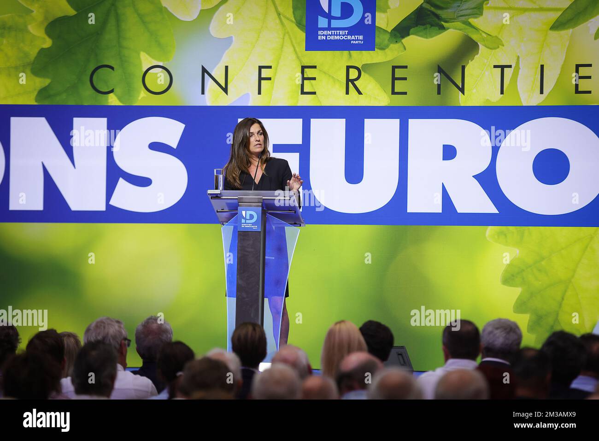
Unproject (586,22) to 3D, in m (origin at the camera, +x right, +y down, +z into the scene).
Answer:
(2.59, -1.78, 11.56)

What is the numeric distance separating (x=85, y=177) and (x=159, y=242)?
0.92 metres

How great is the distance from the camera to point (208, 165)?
1202 centimetres

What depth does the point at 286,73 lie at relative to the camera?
470 inches

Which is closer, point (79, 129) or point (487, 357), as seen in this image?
point (487, 357)

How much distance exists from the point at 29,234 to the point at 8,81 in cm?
147

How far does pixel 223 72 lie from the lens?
12.0 meters

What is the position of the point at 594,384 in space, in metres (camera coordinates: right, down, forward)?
(1.46, 0.81, 6.37)

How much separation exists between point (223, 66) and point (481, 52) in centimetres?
239

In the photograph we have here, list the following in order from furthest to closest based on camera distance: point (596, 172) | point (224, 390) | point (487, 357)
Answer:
1. point (596, 172)
2. point (487, 357)
3. point (224, 390)

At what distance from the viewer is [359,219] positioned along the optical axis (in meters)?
11.9

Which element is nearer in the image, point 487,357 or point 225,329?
point 487,357

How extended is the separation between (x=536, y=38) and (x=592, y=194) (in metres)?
1.51

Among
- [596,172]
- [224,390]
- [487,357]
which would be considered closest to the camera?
[224,390]

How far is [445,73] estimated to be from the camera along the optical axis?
11.8m

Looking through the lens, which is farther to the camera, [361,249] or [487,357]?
[361,249]

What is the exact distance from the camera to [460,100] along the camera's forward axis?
1176cm

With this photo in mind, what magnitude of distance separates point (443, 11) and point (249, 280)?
513 cm

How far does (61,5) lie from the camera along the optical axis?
12117 mm

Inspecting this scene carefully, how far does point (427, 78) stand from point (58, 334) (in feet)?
17.5

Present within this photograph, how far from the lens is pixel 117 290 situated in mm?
11867

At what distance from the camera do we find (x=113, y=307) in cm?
1184

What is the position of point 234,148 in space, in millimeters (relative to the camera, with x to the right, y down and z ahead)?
(-442, -487, 8695)
